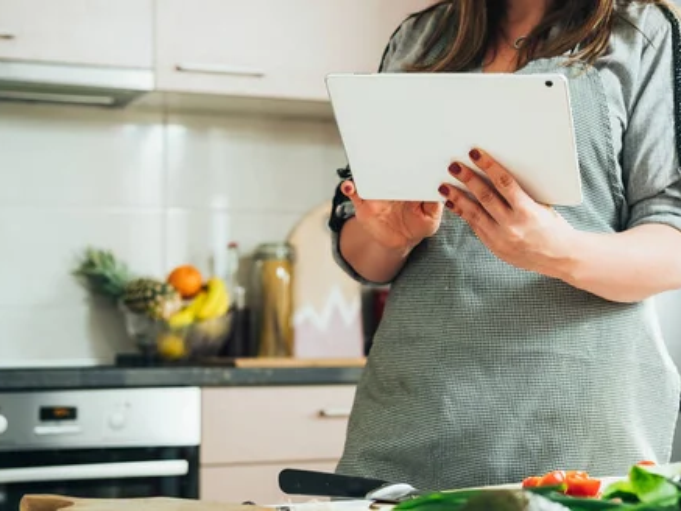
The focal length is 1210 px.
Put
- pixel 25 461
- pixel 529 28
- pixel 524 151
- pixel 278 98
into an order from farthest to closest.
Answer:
1. pixel 278 98
2. pixel 25 461
3. pixel 529 28
4. pixel 524 151

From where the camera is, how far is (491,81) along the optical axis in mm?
1011

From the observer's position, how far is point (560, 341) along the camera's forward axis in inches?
48.4

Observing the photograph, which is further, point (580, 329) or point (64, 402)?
point (64, 402)

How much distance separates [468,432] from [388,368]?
0.43ft

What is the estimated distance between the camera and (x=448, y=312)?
127 cm

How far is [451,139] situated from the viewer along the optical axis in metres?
1.10

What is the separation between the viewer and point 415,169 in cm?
115

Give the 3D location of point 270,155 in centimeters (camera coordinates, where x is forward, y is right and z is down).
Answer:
(296, -17, -25)

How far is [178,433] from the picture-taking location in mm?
2338

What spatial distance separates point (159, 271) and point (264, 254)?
0.25 meters

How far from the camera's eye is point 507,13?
4.71 ft

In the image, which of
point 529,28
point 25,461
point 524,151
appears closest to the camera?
point 524,151

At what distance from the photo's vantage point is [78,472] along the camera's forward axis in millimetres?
2248

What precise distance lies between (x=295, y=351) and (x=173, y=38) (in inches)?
29.1

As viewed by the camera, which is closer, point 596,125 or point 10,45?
point 596,125

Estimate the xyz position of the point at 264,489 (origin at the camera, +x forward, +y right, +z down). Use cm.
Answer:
(242, -15, 47)

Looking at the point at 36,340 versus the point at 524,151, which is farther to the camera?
the point at 36,340

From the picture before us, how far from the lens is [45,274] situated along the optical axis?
9.08 ft

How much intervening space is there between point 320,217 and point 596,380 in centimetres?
171

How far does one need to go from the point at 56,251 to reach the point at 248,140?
531mm

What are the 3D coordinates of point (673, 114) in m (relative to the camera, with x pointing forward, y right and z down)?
(1.26, 0.35, -0.15)

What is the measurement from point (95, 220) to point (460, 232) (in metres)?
1.66
